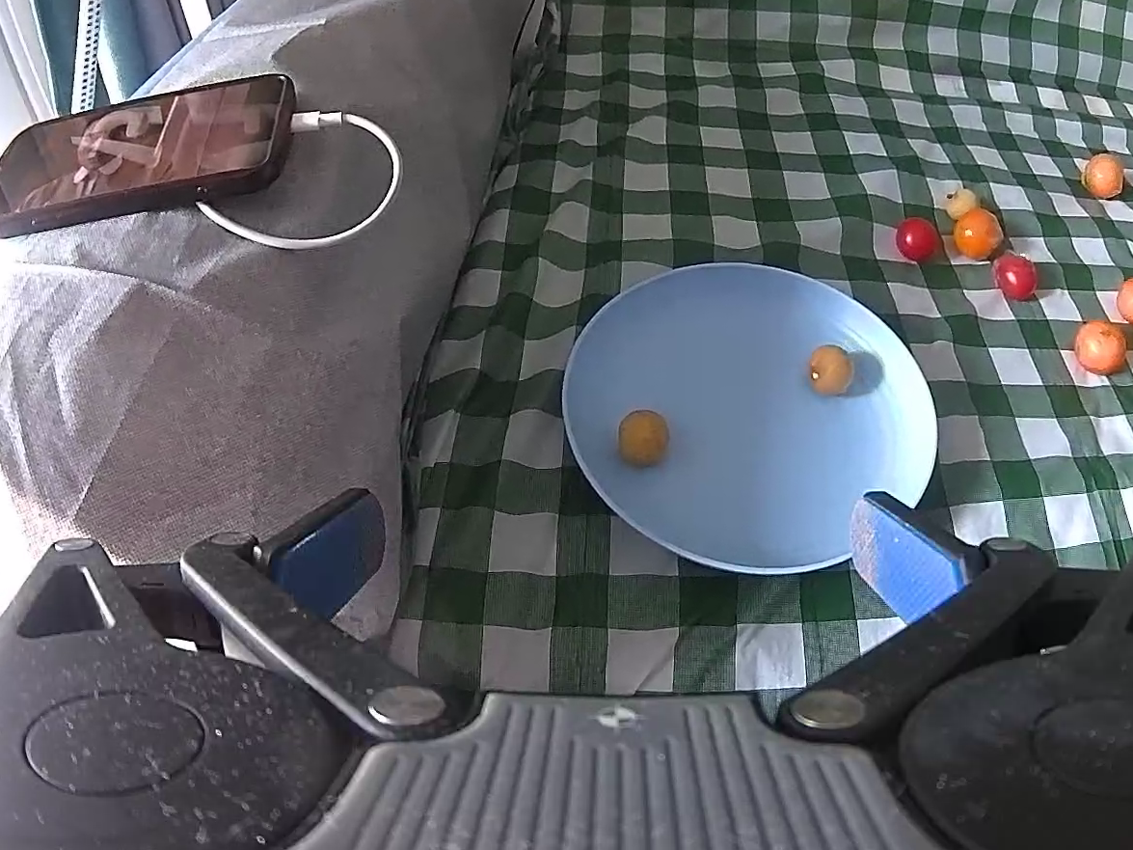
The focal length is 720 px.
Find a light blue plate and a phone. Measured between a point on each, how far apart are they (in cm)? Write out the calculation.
Light blue plate: pixel (768, 465), depth ≈ 34.4 cm
Phone: pixel (184, 148), depth ≈ 24.8 cm
Gap across the image ≈ 28.8 cm
Depth gap = 34.4 - 24.8 = 9.6 cm
Straight-line distance = √(gap across the image² + depth gap²) = √(28.8² + 9.6²) = 30.4 cm
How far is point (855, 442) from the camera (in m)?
0.352
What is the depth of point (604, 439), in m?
0.341
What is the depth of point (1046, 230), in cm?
48.3
